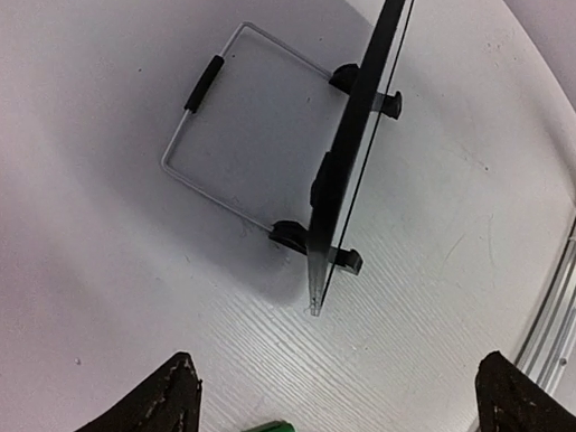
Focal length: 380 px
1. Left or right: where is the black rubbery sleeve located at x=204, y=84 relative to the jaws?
Left.
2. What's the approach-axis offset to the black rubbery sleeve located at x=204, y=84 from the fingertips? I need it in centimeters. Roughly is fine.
About 22 centimeters.
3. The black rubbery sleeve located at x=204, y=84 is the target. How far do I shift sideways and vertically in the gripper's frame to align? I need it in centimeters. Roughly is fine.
11 centimeters to the left / 3 centimeters up.
